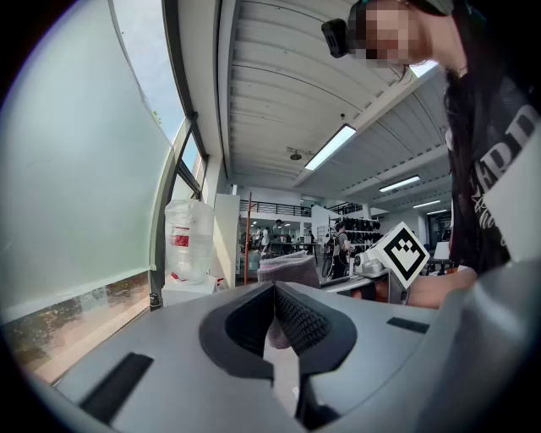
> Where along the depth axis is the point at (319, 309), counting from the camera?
It's 2.4 inches away.
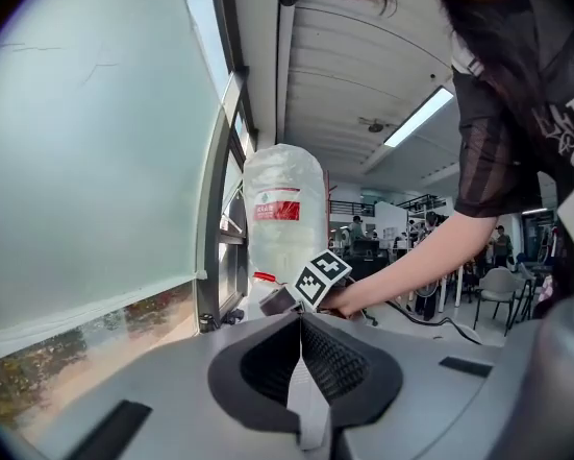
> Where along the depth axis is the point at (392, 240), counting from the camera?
It's 164.8 inches away.
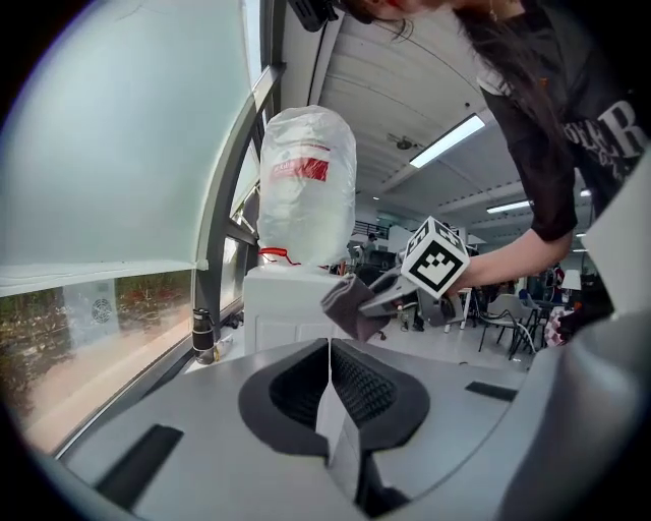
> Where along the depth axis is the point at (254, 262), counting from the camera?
It's 63.1 inches away.
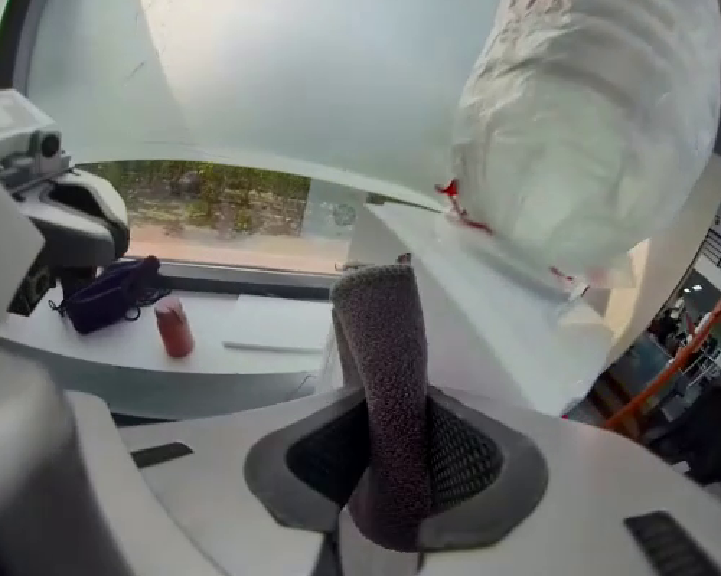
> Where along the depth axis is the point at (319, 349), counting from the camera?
It's 23.6 inches away.
